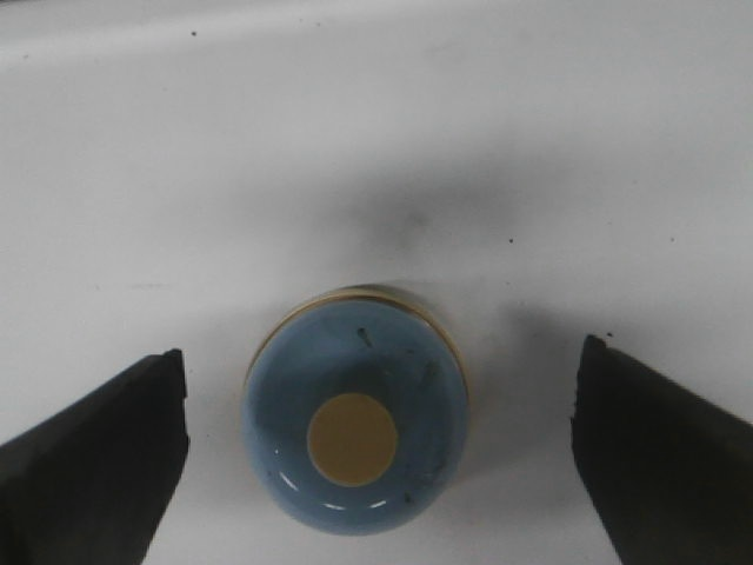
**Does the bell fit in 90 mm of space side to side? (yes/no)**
Yes.

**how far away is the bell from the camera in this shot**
About 133 mm.

